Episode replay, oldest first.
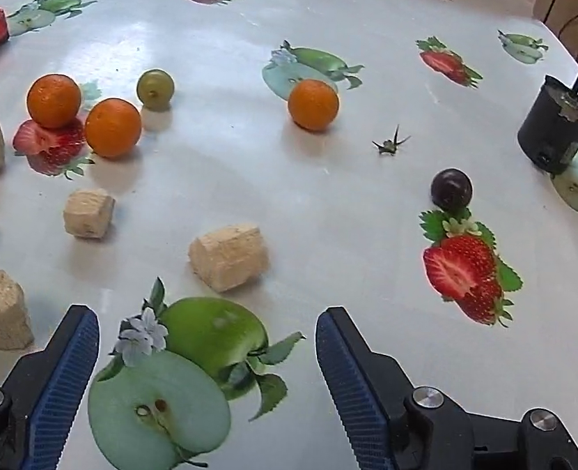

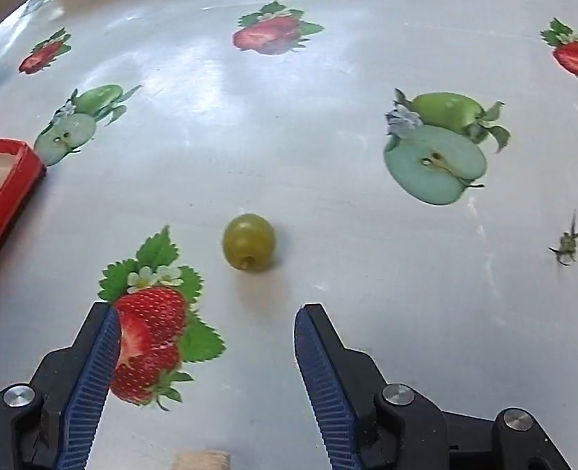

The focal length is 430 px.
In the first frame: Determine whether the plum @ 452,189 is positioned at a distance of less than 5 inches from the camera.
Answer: no
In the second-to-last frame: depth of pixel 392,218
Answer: 9.9 inches
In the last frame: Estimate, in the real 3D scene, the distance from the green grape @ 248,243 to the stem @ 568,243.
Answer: 6.5 inches
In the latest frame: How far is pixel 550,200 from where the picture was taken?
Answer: 8.0 inches
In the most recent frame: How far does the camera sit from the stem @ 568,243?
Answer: 7.4 inches
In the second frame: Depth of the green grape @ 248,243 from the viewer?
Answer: 7.5 inches
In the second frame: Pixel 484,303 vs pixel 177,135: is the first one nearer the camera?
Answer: yes
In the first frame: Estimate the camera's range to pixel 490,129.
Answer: 13.4 inches
